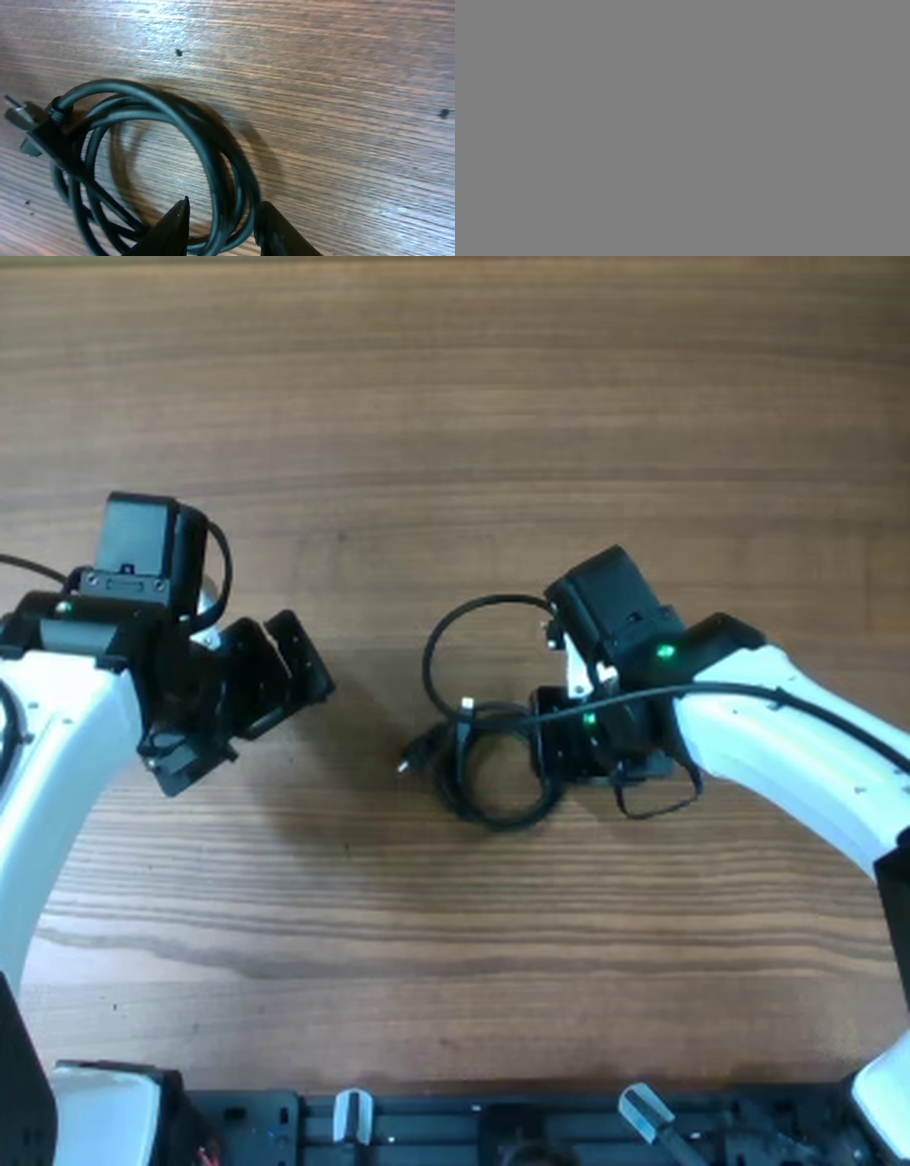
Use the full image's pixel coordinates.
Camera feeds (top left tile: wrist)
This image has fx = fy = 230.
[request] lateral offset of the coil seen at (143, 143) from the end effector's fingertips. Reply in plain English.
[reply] To line the gripper up with the coil seen at (143, 143), it needs to move 4.3 centimetres to the left.
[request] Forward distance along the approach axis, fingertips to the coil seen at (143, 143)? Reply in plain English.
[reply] Ignoring sideways offset, the coil seen at (143, 143) is ahead of the fingertips along the approach axis by 3.5 centimetres.
